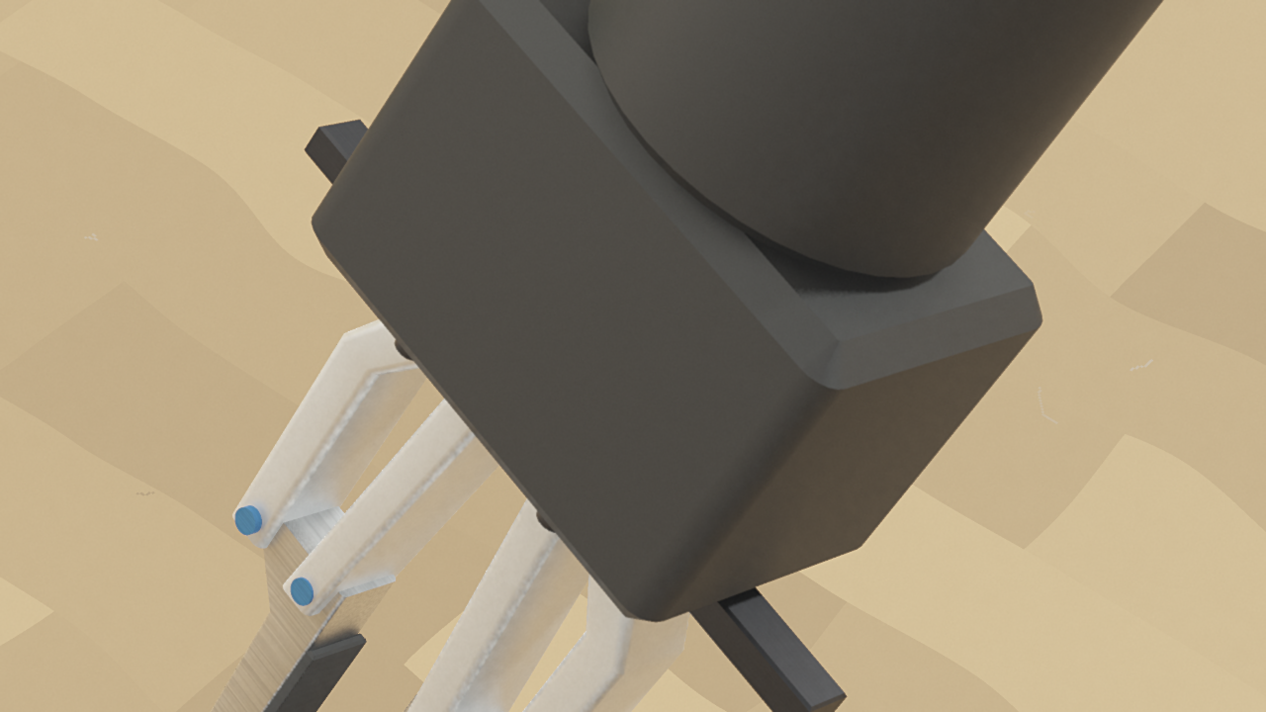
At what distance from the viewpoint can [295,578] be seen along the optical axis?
0.585 meters

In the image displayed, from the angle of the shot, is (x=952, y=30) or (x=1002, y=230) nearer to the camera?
(x=952, y=30)

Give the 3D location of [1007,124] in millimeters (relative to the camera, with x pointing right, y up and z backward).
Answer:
(49, 30, -490)

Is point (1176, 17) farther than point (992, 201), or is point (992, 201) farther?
point (1176, 17)

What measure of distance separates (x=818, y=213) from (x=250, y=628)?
1.625 ft

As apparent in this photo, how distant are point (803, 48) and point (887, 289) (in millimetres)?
43

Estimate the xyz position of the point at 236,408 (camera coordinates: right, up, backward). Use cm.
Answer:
(-10.7, -1.4, -101.5)

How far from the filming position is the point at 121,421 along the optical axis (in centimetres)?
101.2

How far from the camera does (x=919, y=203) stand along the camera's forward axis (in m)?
0.496

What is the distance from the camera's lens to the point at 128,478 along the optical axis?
999 mm

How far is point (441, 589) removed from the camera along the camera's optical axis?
0.975 m

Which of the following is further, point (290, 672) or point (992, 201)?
point (290, 672)

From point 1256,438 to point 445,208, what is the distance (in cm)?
52.5

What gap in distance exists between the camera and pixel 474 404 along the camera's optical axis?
53.0 cm

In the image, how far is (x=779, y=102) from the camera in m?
0.487

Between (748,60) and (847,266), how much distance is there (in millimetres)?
33

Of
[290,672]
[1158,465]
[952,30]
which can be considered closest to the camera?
[952,30]

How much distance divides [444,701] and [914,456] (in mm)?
84

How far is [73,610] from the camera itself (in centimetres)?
96.9

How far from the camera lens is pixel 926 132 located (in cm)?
48.7

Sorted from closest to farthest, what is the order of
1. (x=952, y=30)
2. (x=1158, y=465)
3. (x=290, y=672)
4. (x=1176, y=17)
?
(x=952, y=30)
(x=290, y=672)
(x=1158, y=465)
(x=1176, y=17)

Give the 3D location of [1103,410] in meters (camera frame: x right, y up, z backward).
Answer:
(0.127, -0.015, -1.019)

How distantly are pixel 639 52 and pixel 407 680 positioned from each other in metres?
0.477
